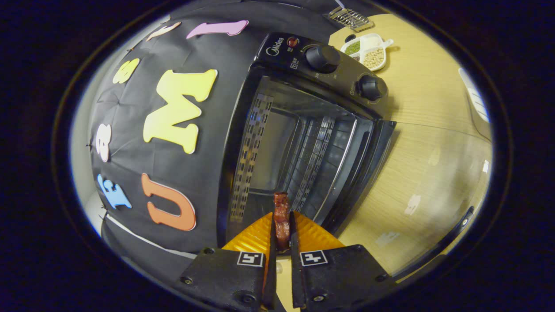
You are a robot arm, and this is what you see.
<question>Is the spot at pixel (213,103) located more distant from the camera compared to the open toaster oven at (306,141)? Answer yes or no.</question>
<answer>Yes.</answer>
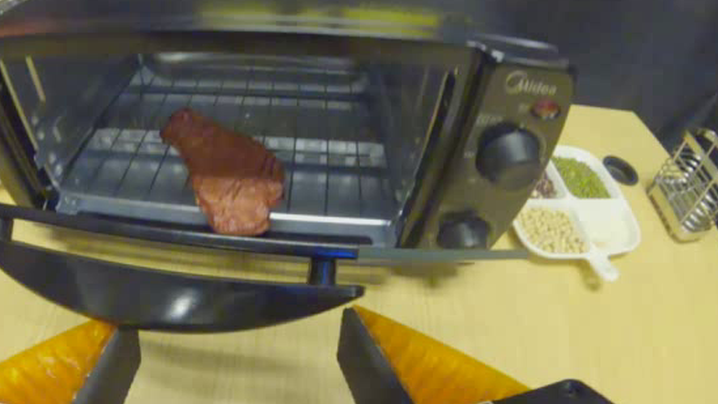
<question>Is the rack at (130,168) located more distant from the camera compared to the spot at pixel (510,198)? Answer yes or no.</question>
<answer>Yes.</answer>
